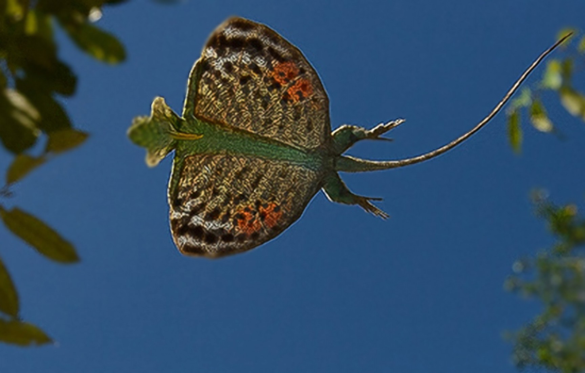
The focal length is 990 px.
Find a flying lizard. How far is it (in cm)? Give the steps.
Pixel: (258, 144)
Opposite edges: (149, 165), (563, 38)
Size in pixels = sqrt((563 - 149)**2 + (165 - 38)**2) = 433 px
Actual size ~ 16.8 cm
Distance from the camera = focal length * actual size / size in pixels = 990 * 16.8 / 433 = 38.4 cm
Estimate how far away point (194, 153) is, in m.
0.377
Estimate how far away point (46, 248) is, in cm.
24.7
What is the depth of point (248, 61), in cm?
38.0
